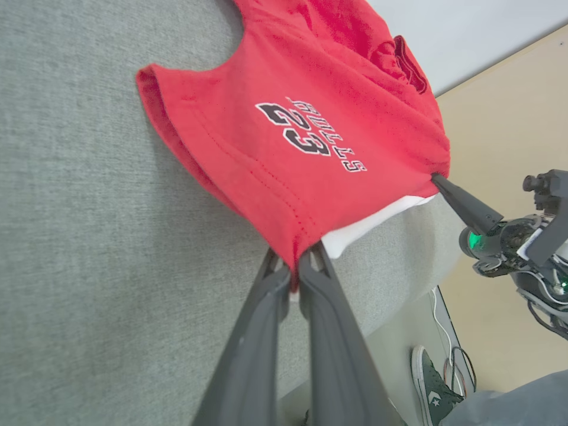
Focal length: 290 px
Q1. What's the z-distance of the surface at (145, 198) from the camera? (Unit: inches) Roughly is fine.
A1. The distance between the lens and the surface at (145, 198) is 5 inches.

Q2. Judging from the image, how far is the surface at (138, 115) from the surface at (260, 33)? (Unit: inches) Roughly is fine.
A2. The segment joining the surface at (138, 115) and the surface at (260, 33) has a length of 5 inches.

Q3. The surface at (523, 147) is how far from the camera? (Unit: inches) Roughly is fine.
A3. The range from the camera to the surface at (523, 147) is 31 inches.

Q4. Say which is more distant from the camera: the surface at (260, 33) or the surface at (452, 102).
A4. Of the surface at (260, 33) and the surface at (452, 102), the more distant from the viewpoint is the surface at (452, 102).

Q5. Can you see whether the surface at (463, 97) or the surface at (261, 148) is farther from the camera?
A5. As for the surface at (463, 97) and the surface at (261, 148), the farther away is the surface at (463, 97).

